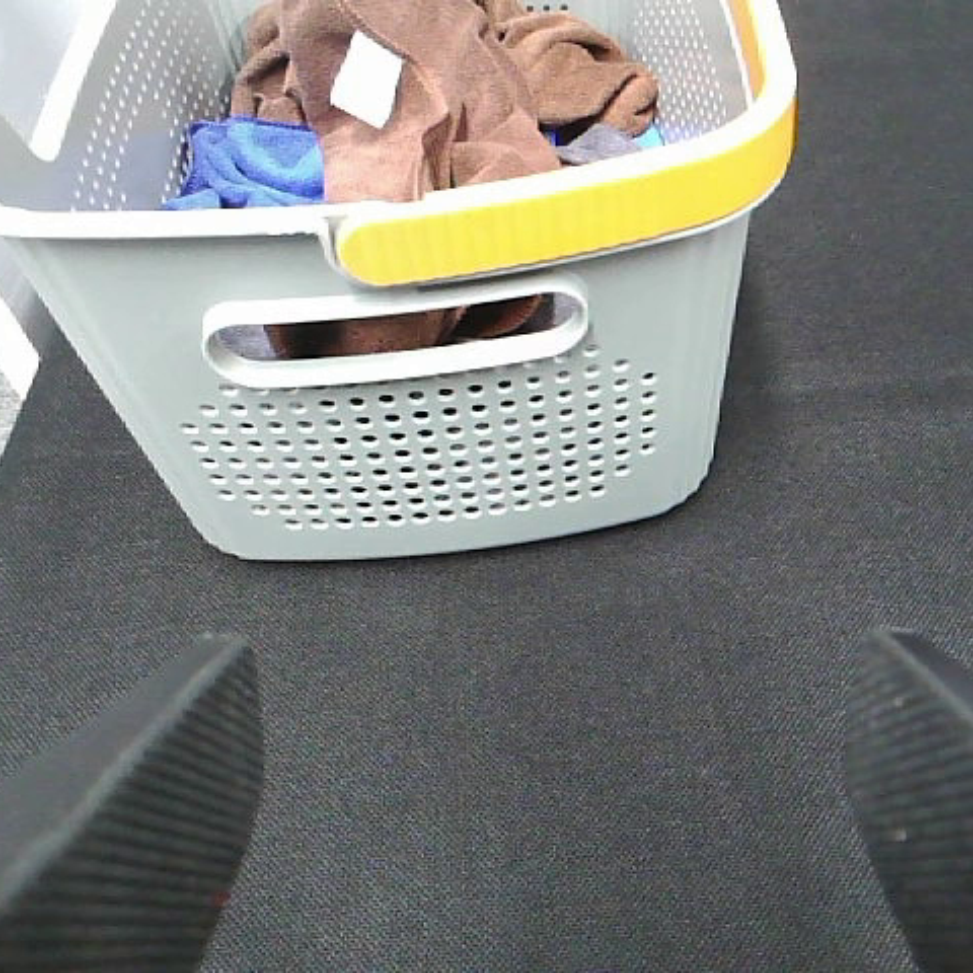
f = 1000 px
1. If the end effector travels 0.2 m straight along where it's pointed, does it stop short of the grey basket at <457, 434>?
Yep
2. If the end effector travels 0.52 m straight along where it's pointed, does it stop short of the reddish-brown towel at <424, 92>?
Nope
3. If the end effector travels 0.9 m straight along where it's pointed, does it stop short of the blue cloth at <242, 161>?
Nope
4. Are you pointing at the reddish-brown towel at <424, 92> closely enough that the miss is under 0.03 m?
Nope
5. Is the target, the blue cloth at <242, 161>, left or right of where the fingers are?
Left
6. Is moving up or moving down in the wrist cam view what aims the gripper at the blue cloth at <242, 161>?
Up
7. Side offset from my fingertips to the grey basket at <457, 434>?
0.031 m left
